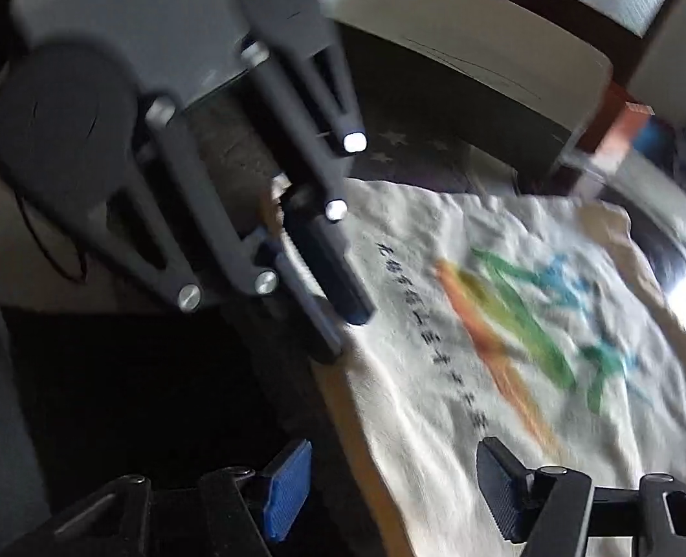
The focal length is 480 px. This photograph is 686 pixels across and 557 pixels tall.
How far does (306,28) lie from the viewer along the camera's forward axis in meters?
0.14

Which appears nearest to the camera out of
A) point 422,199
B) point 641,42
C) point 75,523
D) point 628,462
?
point 75,523

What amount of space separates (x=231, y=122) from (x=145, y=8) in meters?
0.24

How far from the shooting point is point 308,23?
0.454 ft

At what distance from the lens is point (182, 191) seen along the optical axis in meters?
0.11

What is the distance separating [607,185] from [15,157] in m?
0.56

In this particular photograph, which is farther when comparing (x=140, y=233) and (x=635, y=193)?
(x=635, y=193)

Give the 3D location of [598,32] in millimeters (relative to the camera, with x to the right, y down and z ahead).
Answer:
(1313, -1372, 2087)

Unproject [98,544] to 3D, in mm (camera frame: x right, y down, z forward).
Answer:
(-38, 38, 58)

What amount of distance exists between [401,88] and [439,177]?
107 millimetres

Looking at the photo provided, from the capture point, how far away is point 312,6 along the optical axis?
0.453ft

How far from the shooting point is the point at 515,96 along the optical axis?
1.543ft

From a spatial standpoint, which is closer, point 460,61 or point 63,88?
point 63,88

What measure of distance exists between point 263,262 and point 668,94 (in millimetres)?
2368

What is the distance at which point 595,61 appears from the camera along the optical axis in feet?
1.49

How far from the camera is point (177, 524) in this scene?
0.07 meters

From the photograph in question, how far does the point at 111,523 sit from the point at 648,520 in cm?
9.5

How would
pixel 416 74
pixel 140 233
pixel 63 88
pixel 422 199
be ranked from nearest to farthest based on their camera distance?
pixel 63 88, pixel 140 233, pixel 422 199, pixel 416 74

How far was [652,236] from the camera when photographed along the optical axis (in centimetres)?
43.6

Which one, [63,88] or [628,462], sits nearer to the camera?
[63,88]

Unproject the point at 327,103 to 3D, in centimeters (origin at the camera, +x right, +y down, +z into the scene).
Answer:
(-0.6, -5.6, 14.8)

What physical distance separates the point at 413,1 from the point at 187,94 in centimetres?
50.7

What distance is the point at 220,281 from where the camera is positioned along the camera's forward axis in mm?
124
